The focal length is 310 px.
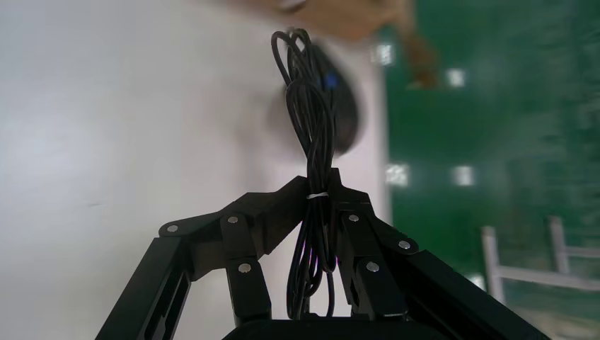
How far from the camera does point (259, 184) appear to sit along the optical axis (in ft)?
0.93
